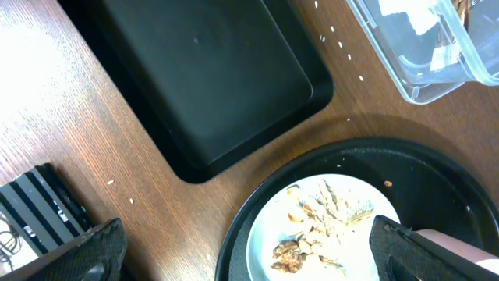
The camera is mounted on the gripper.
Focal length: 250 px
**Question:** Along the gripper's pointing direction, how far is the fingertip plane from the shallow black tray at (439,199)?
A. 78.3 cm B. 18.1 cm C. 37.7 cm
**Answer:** B. 18.1 cm

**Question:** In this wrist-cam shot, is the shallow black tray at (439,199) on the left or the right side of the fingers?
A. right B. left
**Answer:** A. right

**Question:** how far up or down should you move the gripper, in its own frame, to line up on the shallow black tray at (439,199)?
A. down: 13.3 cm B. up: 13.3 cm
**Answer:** A. down: 13.3 cm

